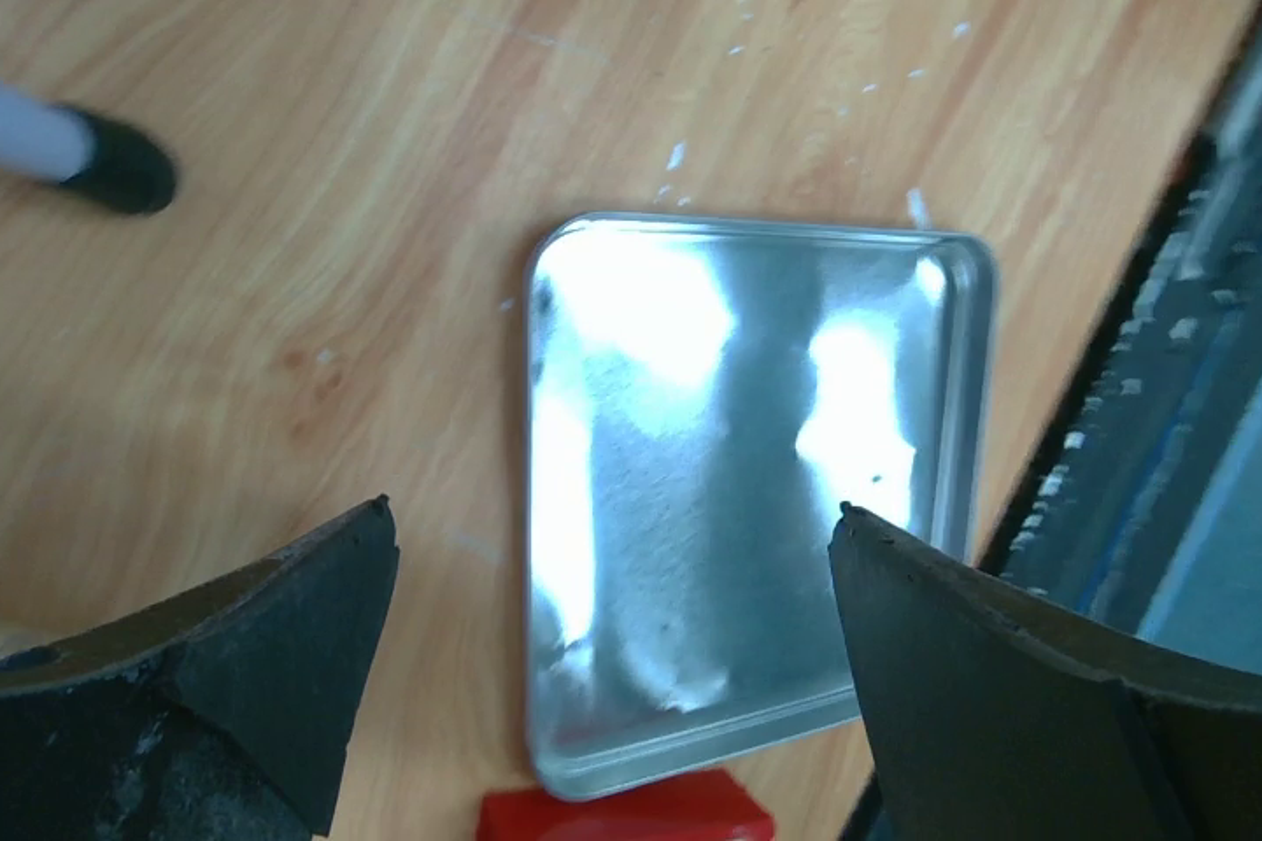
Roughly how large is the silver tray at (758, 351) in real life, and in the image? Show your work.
Physical size ≈ 19.2 cm
Opposite edges: (759, 746), (761, 220)
Size in pixels = √((761 − 759)² + (746 − 220)²) = 526 px
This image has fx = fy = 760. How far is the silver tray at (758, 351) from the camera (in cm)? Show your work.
Distance = focal length × physical size ÷ size in pixels = 760 × 19.2 ÷ 526 = 27.7 cm
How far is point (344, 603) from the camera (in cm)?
11.8
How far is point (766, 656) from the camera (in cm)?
28.5
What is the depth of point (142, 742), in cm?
6.8
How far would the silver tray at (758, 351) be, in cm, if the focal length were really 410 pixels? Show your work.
Distance = focal length × physical size ÷ size in pixels = 410 × 19.2 ÷ 526 = 15.0 cm
